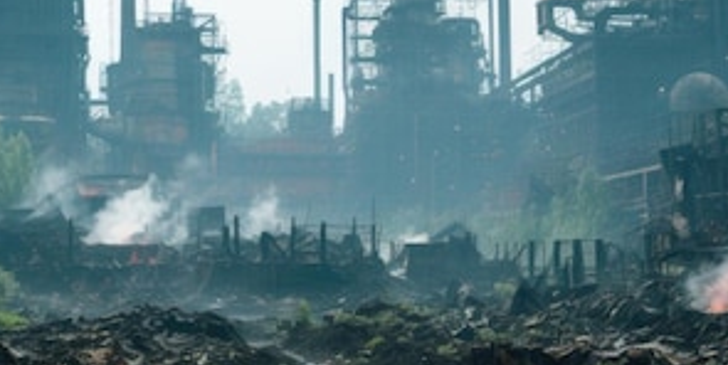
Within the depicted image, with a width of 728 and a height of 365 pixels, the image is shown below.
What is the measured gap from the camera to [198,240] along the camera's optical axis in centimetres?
4766

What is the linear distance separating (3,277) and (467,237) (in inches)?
823

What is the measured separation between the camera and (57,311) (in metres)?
36.1

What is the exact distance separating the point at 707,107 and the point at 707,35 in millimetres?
8185

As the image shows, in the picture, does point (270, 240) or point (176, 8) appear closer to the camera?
point (270, 240)

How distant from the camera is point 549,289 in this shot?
31.5 metres

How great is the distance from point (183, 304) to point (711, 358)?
1084 inches

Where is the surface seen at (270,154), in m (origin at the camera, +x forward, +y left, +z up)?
(69.77, 6.74, 2.04)

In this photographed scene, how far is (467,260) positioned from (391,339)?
2299 centimetres

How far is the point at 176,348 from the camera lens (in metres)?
21.0

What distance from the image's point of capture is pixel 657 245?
3312cm

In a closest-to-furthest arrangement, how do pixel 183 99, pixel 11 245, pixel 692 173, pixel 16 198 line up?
pixel 692 173 → pixel 11 245 → pixel 16 198 → pixel 183 99

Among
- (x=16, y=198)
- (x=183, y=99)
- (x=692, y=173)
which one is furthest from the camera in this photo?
(x=183, y=99)

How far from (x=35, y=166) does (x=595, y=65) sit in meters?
35.7

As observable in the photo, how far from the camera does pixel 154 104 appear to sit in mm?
66229

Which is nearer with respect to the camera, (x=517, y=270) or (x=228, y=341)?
(x=228, y=341)

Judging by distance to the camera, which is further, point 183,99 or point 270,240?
point 183,99

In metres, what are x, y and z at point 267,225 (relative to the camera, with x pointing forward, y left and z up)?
(65.46, 6.49, -2.91)

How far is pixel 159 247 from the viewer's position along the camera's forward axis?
46.2m

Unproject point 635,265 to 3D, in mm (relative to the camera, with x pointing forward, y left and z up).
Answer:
(35936, -10019, -3053)

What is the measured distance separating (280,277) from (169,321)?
15.8 m

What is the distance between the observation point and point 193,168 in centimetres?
6686

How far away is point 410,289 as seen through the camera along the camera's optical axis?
140ft
